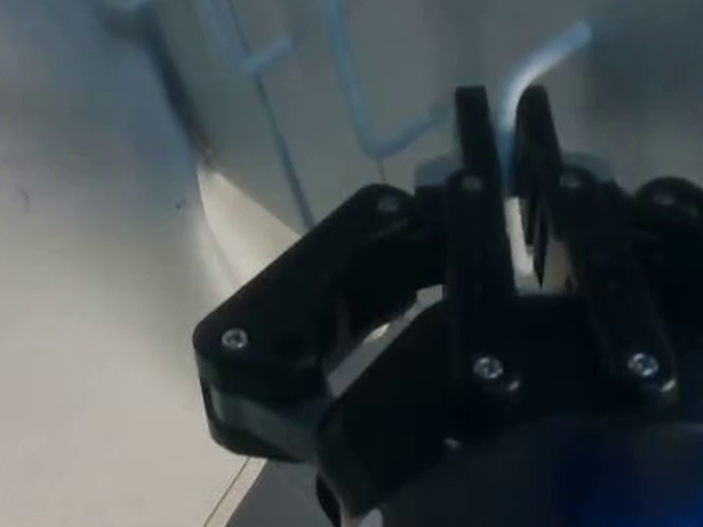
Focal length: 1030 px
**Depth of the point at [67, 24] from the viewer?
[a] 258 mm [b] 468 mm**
[b]

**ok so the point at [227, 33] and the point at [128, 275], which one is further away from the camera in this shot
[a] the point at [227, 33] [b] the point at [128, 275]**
[b]

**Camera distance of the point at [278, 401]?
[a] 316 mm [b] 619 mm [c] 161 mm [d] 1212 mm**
[c]

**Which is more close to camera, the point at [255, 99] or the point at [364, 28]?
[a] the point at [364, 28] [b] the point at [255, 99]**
[a]

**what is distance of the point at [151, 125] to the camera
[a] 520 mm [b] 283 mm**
[a]

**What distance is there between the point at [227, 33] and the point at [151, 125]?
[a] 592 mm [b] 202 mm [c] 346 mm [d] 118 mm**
[d]

